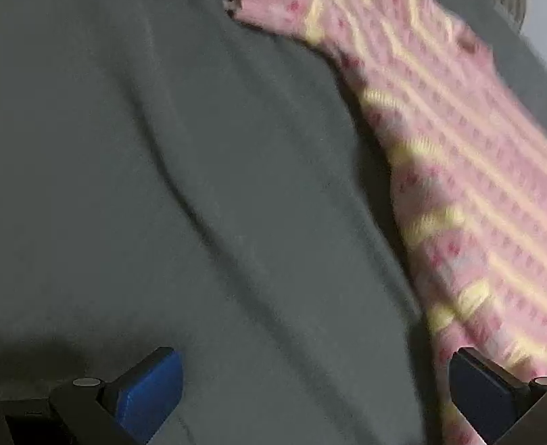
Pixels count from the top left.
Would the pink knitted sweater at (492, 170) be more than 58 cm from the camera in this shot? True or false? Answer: False.
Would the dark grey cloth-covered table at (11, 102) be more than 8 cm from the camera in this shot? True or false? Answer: True.
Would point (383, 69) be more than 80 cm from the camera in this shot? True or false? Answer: False.
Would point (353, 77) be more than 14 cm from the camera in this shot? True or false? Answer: True.
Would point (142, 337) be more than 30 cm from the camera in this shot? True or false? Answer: False.
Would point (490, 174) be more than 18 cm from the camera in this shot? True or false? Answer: True.
